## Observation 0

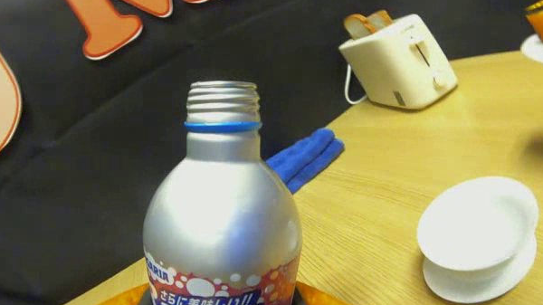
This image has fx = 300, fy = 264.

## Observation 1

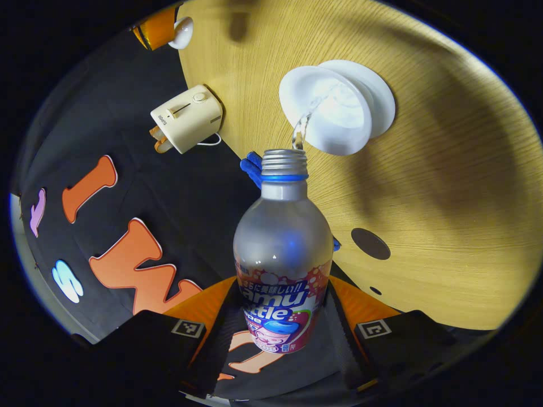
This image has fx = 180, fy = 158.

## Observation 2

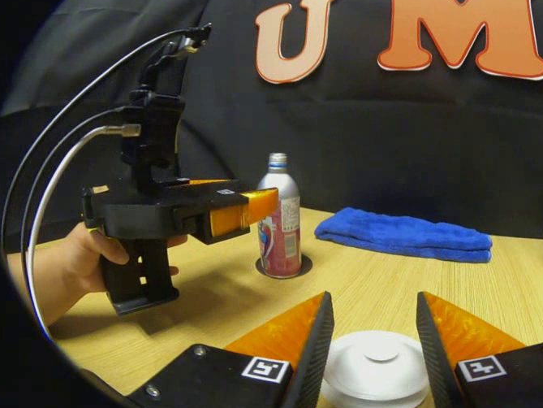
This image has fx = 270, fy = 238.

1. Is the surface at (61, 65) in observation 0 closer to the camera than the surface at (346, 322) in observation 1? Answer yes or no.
No
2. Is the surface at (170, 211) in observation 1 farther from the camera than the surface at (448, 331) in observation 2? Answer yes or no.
Yes
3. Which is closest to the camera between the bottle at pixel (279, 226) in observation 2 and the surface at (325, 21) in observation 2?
The bottle at pixel (279, 226) in observation 2
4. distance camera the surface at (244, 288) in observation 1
Approximately 9.7 centimeters
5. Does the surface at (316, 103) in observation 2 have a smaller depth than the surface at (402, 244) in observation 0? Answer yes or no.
No
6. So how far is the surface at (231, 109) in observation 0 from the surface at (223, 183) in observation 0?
Approximately 2.7 centimeters
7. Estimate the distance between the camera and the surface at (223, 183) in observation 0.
Approximately 9.0 centimeters
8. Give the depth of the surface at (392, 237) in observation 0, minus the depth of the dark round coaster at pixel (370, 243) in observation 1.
-5.3 centimeters
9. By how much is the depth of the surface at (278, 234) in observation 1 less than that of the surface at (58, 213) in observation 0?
33.0 centimeters
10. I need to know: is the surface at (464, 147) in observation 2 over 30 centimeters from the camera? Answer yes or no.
Yes
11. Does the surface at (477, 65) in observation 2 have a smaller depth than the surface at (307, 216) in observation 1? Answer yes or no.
No
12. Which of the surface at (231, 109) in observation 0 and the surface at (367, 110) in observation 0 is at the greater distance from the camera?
The surface at (367, 110) in observation 0
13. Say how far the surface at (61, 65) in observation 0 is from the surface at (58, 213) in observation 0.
Approximately 31.5 centimeters
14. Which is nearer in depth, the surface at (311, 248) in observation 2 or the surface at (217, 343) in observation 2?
The surface at (217, 343) in observation 2
